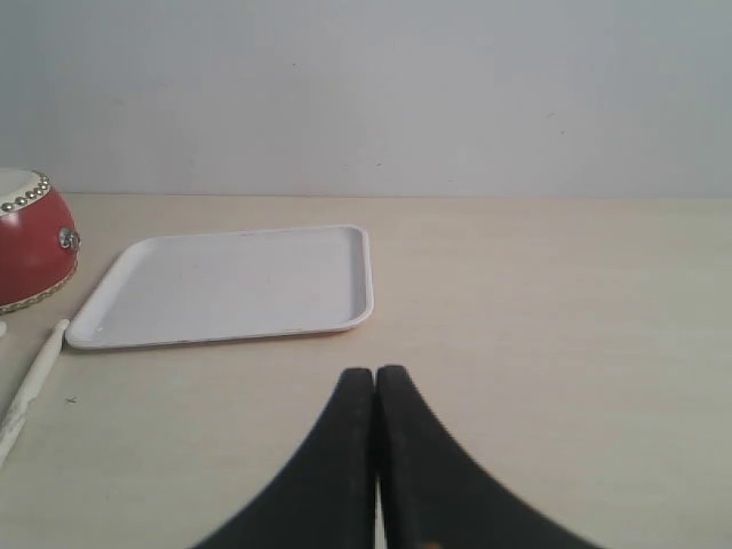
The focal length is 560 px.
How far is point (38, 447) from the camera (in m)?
0.386
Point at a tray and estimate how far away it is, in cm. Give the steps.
Pixel: (230, 285)
Edge pixels: (90, 296), (370, 276)
Size in the image = √((370 - 90)² + (296 - 276)²) = 281 px
True size ≈ 26.6 cm
Distance from the camera = focal length × true size / size in the image = 560 × 26.6 / 281 = 53.0 cm
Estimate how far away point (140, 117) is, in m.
0.729
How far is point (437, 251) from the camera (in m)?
0.591
